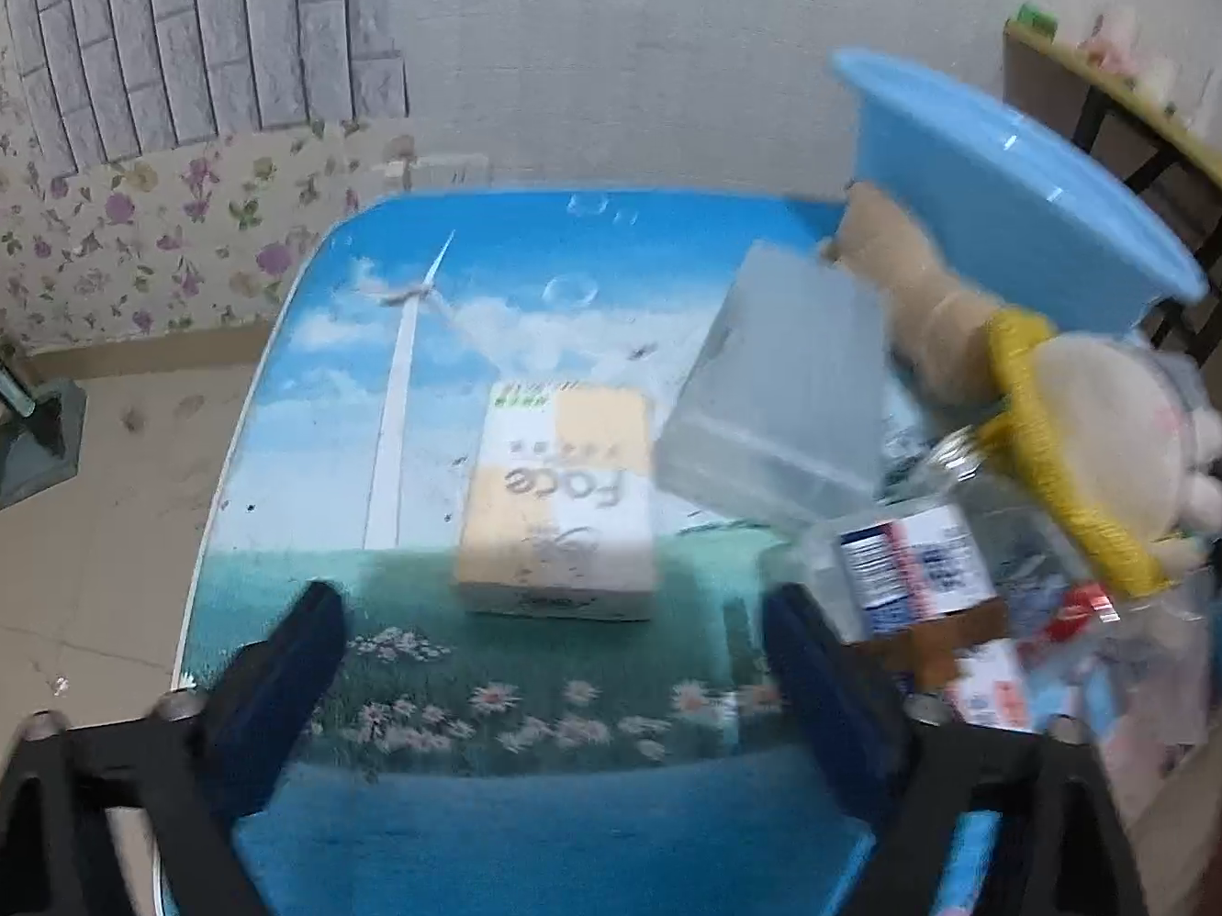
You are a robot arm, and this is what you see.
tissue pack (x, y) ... (557, 508)
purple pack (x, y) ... not in the image
